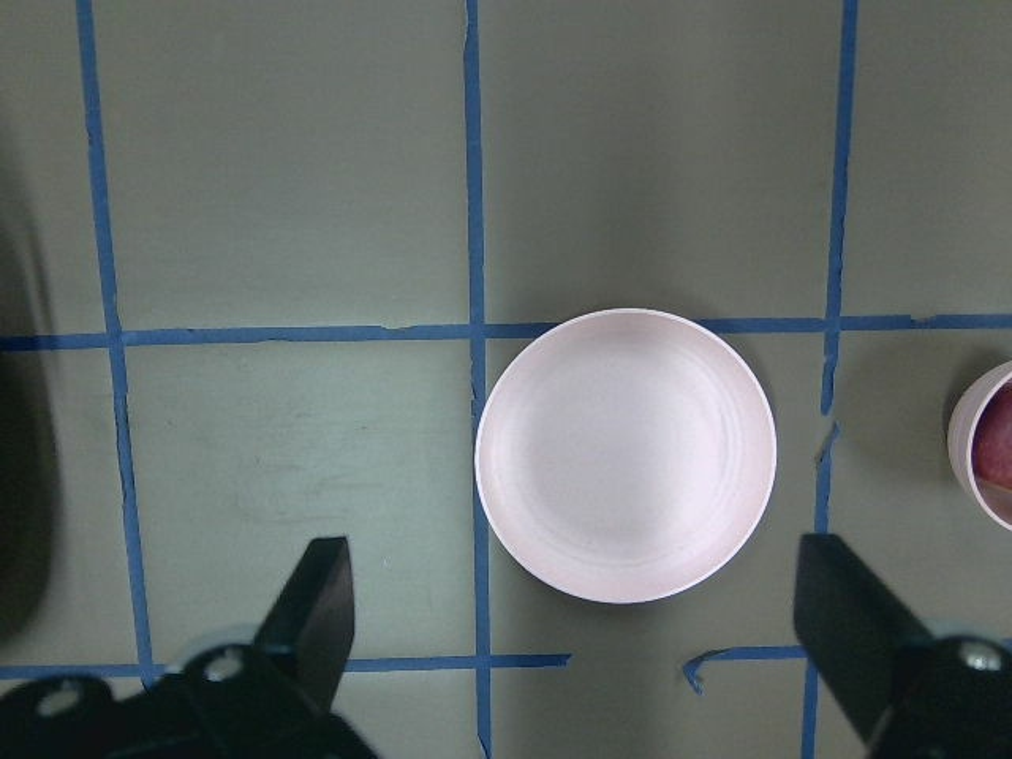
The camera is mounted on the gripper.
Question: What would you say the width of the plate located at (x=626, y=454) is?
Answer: Roughly 19.9 centimetres.

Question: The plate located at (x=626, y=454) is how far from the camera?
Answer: Roughly 50.7 centimetres.

